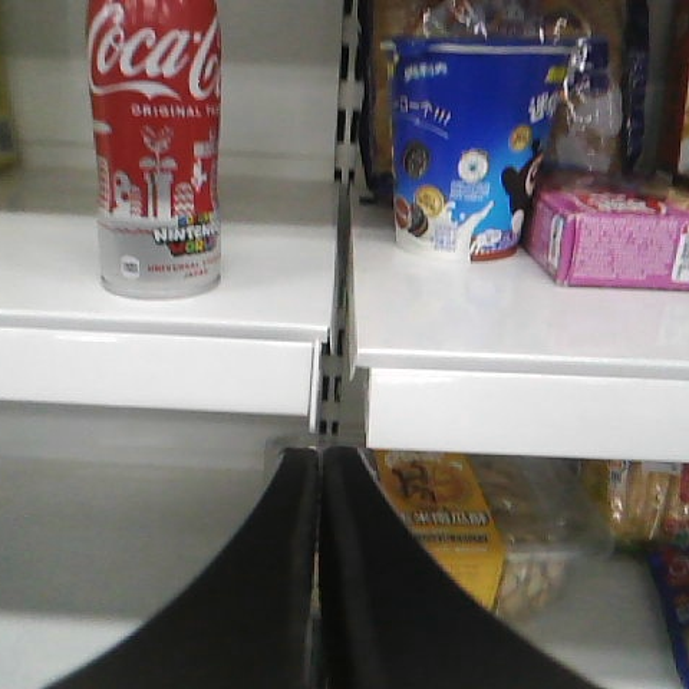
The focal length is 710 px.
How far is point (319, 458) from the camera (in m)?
0.11
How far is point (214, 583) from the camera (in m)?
0.08
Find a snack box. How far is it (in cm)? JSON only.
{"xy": [602, 236], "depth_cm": 32.0}
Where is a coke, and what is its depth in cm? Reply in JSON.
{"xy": [152, 50], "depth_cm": 26.3}
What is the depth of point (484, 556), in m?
0.47
